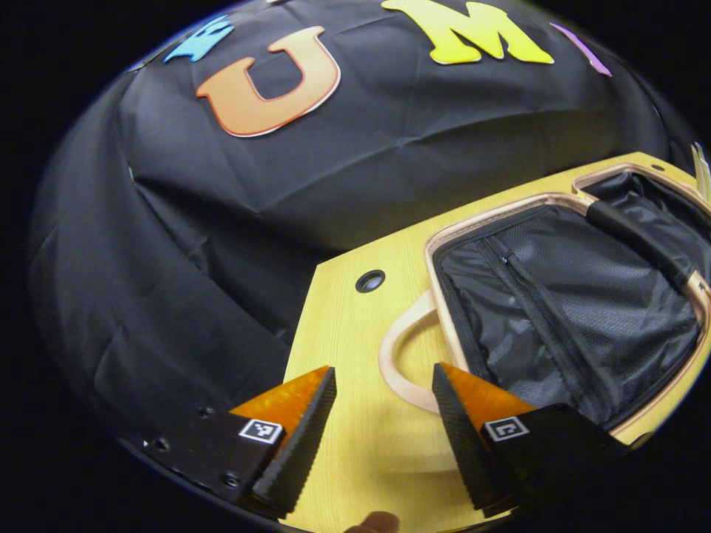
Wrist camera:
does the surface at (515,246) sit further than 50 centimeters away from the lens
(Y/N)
N
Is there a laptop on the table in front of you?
No, there is no laptop on the table.
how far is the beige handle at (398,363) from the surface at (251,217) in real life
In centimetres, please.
~38.8 centimeters
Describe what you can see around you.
Your two gripper fingers, with orange inner parts and small square markers, reach over a light wood table. An open case with a dark, zippered lining and a pale rim and handle lies on the table. Behind it hangs a black cloth decorated with large colourful letters.
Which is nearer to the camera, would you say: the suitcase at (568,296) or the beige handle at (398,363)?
The suitcase
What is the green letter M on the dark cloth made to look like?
The M is yellow, not green.
